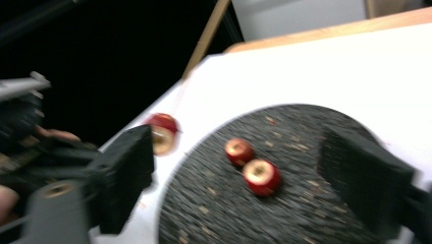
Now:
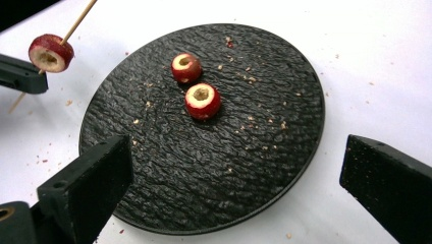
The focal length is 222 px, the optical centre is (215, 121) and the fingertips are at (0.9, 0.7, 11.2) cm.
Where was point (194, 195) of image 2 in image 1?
out of view
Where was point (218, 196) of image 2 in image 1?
out of view
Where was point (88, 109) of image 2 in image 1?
[162, 206]
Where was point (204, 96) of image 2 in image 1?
[262, 171]
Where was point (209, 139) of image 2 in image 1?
[279, 214]
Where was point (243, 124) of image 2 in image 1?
[309, 192]
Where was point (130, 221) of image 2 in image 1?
out of view
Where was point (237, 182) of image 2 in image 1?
out of view
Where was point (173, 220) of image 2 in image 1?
out of view
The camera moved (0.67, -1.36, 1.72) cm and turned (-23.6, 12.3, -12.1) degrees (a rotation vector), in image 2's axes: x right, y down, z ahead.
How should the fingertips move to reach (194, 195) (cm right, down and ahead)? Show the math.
Same point in image 1: out of view, so can't triangulate
Depth by eye ≈ 15.4 cm
Right of the camera = (x - centre x) · depth / focal length = (194 - 215) · 15.4 / 222 = -1.5 cm
Down from the camera = (y - centre y) · depth / focal length = (195 - 121) · 15.4 / 222 = 5.1 cm
Offset = (right, down, depth) - fingertips = (-1.5, 5.1, 15.4) - (0.9, 0.7, 11.2) = (-2.4, 4.4, 4.2) cm
Between the fingers? no
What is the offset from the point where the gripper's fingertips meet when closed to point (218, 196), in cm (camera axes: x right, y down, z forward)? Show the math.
Same point in image 1: out of view, so can't triangulate
Depth by eye ≈ 14.9 cm
Right of the camera = (x - centre x) · depth / focal length = (218 - 215) · 14.9 / 222 = 0.2 cm
Down from the camera = (y - centre y) · depth / focal length = (196 - 121) · 14.9 / 222 = 5.0 cm
Offset = (right, down, depth) - fingertips = (0.2, 5.0, 14.9) - (0.9, 0.7, 11.2) = (-0.7, 4.3, 3.7) cm
Between the fingers? no
